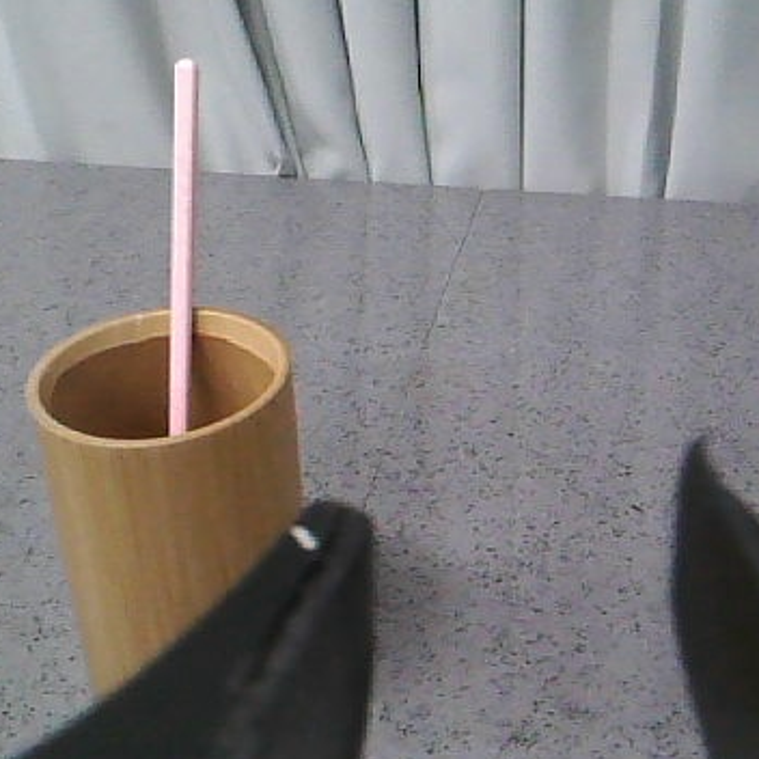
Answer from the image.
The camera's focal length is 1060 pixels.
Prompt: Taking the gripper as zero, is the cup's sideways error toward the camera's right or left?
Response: left

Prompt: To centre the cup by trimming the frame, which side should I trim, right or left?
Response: right

